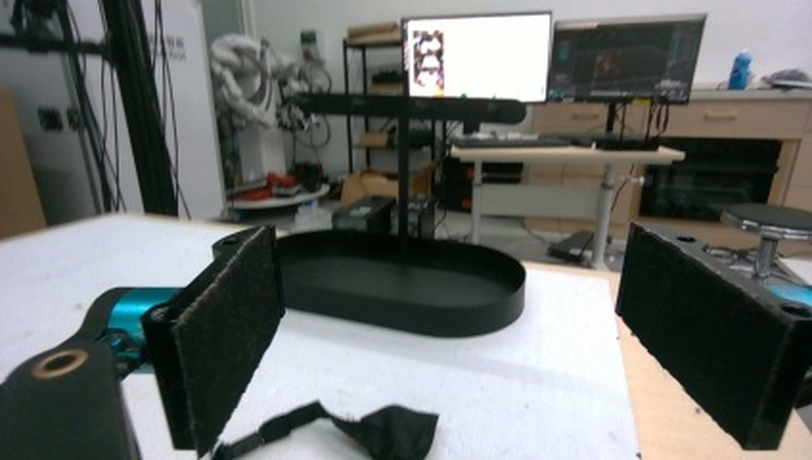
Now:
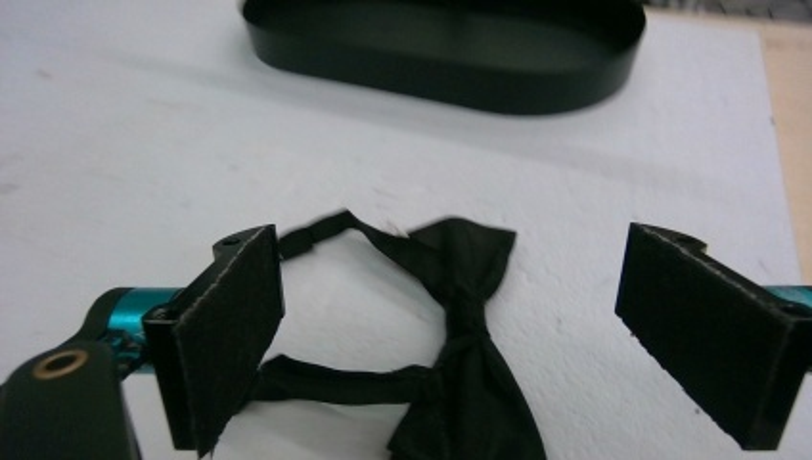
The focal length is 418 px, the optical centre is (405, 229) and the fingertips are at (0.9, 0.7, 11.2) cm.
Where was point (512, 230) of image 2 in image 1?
[436, 414]
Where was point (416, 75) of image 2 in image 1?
[372, 309]
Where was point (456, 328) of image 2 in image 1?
out of view
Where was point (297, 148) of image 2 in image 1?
[280, 360]
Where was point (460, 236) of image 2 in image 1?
[398, 417]
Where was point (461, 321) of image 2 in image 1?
out of view
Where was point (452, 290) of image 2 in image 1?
[391, 456]
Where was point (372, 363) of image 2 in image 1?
out of view
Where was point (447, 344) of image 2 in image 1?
out of view
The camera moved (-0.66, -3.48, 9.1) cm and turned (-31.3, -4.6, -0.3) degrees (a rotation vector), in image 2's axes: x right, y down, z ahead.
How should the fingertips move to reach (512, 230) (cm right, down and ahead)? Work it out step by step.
Match in image 1: (436, 414)
Lens distortion: small
With the camera's turn undone = (436, 414) rotated by (31.3, 4.6, 0.3) degrees = (467, 175)
Disparity in y = 175 − 230 = -55 px
Pixels from centre = 175 − 229 = -54 px
Depth = (focal length × move down − pixels from centre × move ahead) ÷ disparity = (418 × (-3.48) − (-54) × 9.1) ÷ (-55) = (-1454.64 − (-491.4)) ÷ (-55) = -963.24 ÷ (-55) = 17.5 cm
Right of the camera = (x − centre x) × depth ÷ focal length = (512 − 405) × 17.5 ÷ 418 = 4.5 cm
Down from the camera = (y − centre y) × depth ÷ focal length = (230 − 229) × 17.5 ÷ 418 = 0.0 cm
Offset = (right, down, depth) − fingertips = (4.5, 0.0, 17.5) − (0.9, 0.7, 11.2) = (3.6, -0.7, 6.3) cm
Between the fingers? no
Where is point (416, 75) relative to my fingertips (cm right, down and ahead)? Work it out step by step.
Match in image 1: (372, 309)
Lens distortion: small, but the shift is too small to rely on once the turn is undone
Depth by eye ≈ 25.6 cm
Right of the camera = (x − centre x) × depth ÷ focal length = (416 − 405) × 25.6 ÷ 418 = 0.7 cm
Down from the camera = (y − centre y) × depth ÷ focal length = (75 − 229) × 25.6 ÷ 418 = -9.4 cm
Offset = (right, down, depth) − fingertips = (0.7, -9.4, 25.6) − (0.9, 0.7, 11.2) = (-0.2, -10.1, 14.4) cm
Between the fingers? no
